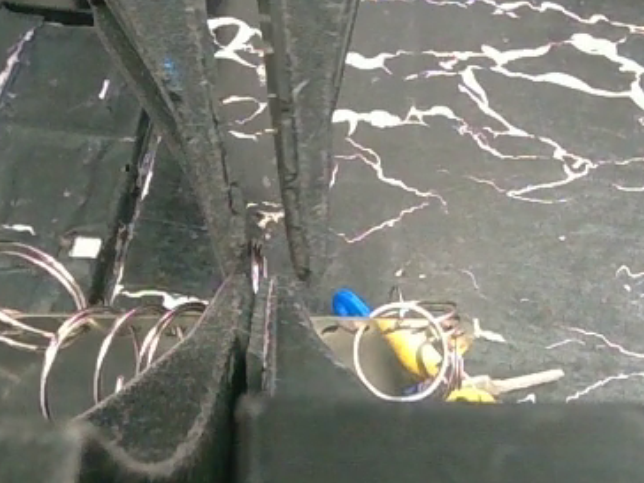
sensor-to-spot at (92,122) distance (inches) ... 12.5
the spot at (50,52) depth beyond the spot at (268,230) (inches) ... 1.8
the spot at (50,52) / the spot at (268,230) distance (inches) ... 5.4
